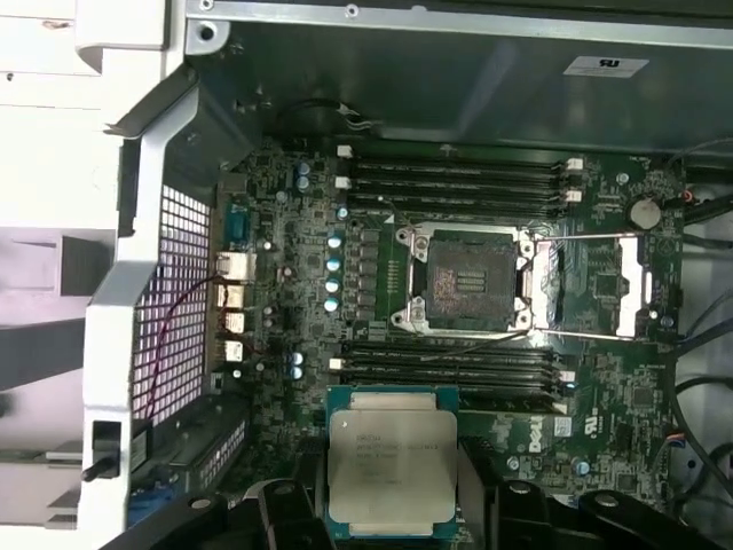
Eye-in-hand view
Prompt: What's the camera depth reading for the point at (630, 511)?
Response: 9.7 cm

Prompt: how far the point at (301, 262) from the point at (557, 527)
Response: 23.4 cm

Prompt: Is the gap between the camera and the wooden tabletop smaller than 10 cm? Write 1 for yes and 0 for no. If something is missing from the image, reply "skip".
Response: skip

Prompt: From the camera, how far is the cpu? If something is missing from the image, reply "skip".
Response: 14.7 cm

